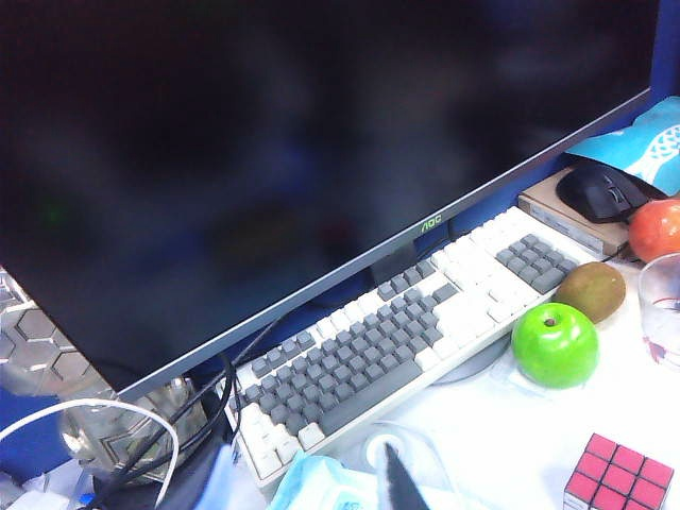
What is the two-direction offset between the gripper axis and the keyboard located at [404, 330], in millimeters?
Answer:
67 millimeters right, 251 millimeters down
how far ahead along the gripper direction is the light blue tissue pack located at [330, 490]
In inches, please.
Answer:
8.0 inches
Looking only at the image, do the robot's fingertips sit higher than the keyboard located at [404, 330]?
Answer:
no
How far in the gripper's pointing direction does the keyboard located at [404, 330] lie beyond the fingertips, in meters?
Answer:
0.362 meters
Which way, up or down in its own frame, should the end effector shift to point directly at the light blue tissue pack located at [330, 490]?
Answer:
down
